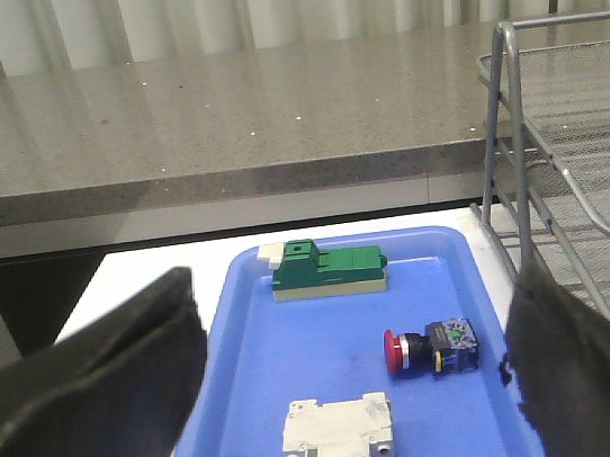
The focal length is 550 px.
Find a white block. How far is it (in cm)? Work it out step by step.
Location: (339, 437)
Edges: (283, 437), (392, 433)
Apparent size = sqrt((392 - 283)**2 + (437 - 433)**2) = 109 px
Physical size ~ 7.7 cm
Distance from the camera = focal length * physical size / apparent size = 550 * 7.7 / 109 = 38.9 cm
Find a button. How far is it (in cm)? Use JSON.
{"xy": [430, 350], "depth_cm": 46.7}
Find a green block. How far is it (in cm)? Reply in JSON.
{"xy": [329, 268], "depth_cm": 57.1}
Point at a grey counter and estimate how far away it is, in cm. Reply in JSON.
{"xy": [226, 118], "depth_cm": 84.0}
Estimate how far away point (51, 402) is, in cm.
6.5
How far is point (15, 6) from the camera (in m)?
1.183
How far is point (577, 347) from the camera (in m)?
0.085
